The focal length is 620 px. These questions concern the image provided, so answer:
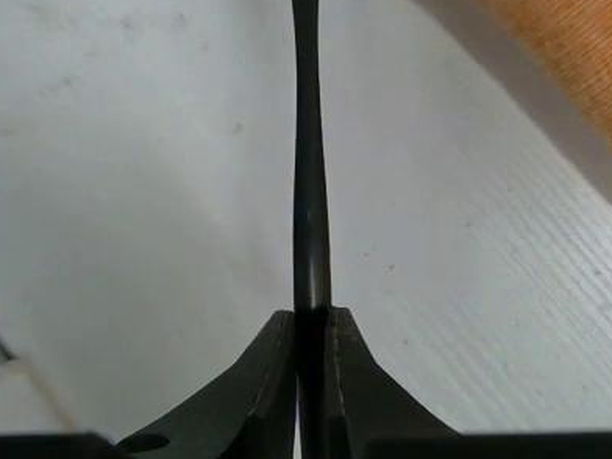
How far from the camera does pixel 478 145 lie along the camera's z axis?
19.8 cm

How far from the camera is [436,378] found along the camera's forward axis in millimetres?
196

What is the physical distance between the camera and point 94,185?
0.220 metres

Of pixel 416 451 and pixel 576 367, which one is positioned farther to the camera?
pixel 576 367

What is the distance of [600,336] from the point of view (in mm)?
188

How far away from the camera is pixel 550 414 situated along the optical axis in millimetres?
189

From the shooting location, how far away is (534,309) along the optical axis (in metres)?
0.192

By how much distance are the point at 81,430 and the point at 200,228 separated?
0.269 feet

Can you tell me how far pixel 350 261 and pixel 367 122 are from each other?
4.6cm

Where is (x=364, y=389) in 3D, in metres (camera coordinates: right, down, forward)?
(0.009, 0.024, 0.093)

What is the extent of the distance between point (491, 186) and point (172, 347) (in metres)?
0.119

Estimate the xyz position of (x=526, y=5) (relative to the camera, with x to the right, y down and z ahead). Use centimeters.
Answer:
(6.1, -6.2, 16.9)

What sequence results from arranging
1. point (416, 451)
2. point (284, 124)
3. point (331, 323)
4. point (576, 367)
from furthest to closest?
point (284, 124)
point (576, 367)
point (331, 323)
point (416, 451)

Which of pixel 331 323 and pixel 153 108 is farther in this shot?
pixel 153 108

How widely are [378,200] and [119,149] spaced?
0.092 m

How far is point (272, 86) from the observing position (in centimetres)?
21.1

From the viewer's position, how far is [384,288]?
0.201 metres

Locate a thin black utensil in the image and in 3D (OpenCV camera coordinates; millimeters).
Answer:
(302, 99), at (-1, -30, 143)
